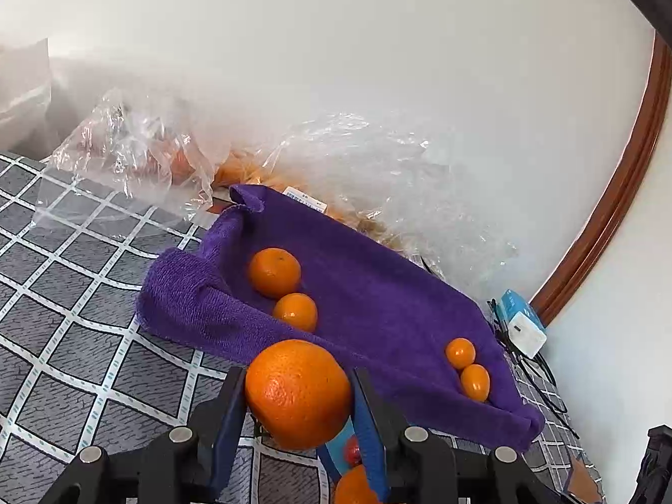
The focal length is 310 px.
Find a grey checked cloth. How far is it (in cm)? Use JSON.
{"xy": [38, 332], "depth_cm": 12.7}
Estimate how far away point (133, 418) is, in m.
0.125
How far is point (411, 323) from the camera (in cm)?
31.8
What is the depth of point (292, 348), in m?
0.112
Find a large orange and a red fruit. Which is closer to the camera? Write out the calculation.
Large orange: pixel (298, 389), depth ≈ 9.9 cm
Red fruit: pixel (348, 452), depth ≈ 16.5 cm
Compare the depths: 9.9 < 16.5
Answer: large orange
